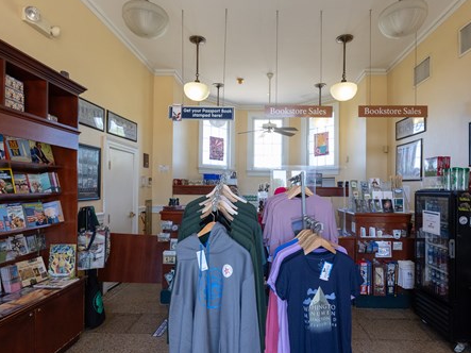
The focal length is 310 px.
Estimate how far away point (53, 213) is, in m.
3.141
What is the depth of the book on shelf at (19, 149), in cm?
280.9
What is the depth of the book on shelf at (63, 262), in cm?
314.6
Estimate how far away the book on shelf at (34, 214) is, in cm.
294.3
